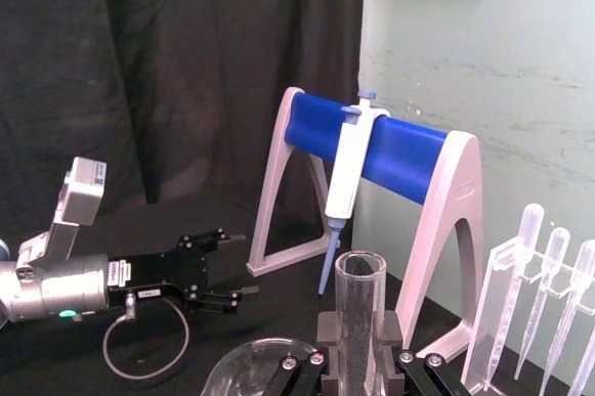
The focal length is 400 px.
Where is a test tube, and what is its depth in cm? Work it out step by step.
Pixel: (363, 376)
Endpoints: (338, 329), (382, 328)
Apparent size = sqrt((382 - 338)^2 + (329 - 328)^2) = 44 px
Physical size: about 1.5 cm
Distance = focal length * physical size / apparent size = 400 * 1.5 / 44 = 13.6 cm
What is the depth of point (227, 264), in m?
0.642
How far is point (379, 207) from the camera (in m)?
1.048
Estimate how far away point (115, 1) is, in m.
0.670
